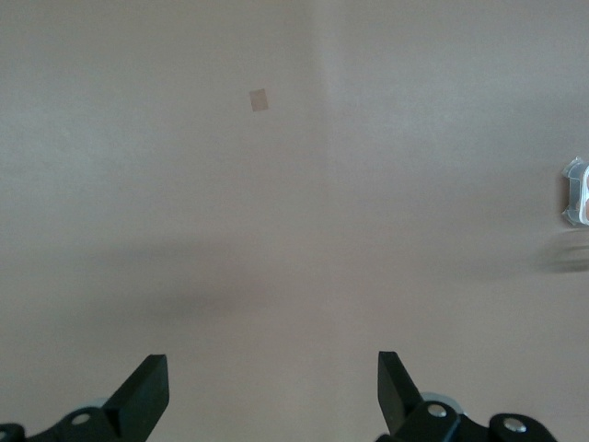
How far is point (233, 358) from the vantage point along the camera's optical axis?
23.33 inches

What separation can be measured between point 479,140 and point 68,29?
630 millimetres

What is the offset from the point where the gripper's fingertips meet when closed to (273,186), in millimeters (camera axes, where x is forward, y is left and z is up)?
(387, 26, 122)

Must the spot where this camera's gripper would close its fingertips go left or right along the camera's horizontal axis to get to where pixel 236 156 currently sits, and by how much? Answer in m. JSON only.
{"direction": "left", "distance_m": 0.082}

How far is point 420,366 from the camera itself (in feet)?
1.975

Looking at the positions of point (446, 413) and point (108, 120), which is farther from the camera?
point (108, 120)

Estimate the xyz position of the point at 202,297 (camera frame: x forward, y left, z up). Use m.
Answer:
(0.576, 0.154, -0.118)

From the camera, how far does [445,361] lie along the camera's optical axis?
1.973 feet

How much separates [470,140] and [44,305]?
2.379 feet

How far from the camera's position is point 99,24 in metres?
0.510

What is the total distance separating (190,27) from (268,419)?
0.638 meters

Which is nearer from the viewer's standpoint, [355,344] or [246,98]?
[246,98]

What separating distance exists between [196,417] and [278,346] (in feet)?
0.630

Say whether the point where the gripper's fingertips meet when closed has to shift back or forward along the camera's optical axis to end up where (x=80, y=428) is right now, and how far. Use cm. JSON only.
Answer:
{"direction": "back", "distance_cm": 6.5}

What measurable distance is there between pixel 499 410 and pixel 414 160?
18.17 inches

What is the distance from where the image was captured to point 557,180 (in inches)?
21.99

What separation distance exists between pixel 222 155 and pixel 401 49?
1.017 ft

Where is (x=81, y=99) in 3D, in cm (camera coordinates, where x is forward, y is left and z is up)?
(52.6, 32.1, 18.6)

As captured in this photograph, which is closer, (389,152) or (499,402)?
(389,152)

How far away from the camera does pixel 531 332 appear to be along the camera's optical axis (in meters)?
0.597

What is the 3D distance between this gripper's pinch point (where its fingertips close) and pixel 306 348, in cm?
45.2

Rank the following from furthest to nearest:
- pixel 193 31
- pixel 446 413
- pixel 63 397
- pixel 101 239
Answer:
1. pixel 63 397
2. pixel 101 239
3. pixel 193 31
4. pixel 446 413

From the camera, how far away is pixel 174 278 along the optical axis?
0.570 metres

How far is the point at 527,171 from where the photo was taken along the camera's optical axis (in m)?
0.555

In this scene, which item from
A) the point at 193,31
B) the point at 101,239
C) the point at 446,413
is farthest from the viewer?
the point at 101,239

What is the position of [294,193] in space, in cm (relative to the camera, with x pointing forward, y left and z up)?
(55.3, 0.5, 4.8)

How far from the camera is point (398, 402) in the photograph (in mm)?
116
